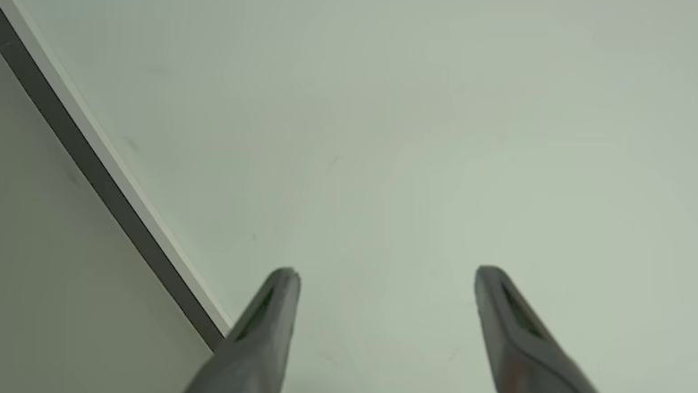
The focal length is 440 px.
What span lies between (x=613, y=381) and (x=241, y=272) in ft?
2.42

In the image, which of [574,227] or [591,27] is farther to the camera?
[574,227]

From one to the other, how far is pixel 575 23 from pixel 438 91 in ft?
0.62

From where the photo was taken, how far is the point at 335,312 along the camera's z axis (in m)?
0.77

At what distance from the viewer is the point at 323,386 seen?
0.85m

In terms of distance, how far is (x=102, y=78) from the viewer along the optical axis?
2.107 ft

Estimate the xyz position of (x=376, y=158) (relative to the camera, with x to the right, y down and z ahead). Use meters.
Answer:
(0.041, -0.055, 0.651)

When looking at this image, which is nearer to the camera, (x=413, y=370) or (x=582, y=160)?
(x=582, y=160)

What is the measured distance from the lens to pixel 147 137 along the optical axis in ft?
2.20

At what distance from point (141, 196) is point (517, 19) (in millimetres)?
600

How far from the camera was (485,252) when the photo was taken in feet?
2.28

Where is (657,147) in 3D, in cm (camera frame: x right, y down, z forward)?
(44.2, -7.2, 60.3)

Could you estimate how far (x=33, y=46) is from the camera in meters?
0.62

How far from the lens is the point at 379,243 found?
0.71 metres

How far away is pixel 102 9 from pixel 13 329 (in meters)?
0.42

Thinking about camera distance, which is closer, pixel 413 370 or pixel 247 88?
pixel 247 88

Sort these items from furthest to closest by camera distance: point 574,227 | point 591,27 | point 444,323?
point 444,323 > point 574,227 > point 591,27

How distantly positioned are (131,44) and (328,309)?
1.642 ft

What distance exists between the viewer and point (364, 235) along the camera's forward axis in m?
0.70

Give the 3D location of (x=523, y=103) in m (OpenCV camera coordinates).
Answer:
(0.241, -0.128, 0.602)

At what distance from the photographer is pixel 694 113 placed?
577 millimetres

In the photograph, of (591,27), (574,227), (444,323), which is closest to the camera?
(591,27)

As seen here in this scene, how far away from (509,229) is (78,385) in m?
0.65
